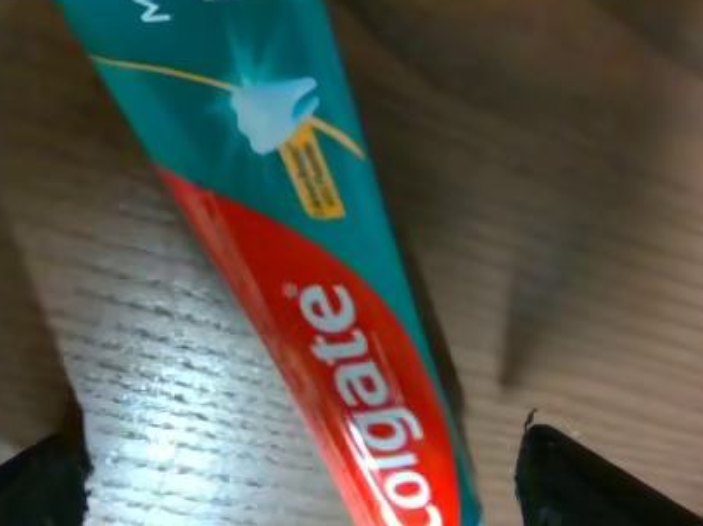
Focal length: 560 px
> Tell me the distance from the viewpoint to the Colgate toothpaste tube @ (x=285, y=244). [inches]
The depth is 2.7 in.
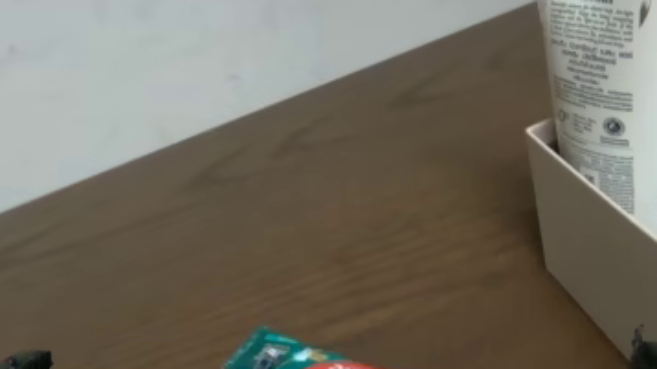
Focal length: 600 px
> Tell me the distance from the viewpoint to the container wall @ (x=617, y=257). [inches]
The depth is 9.4 in.
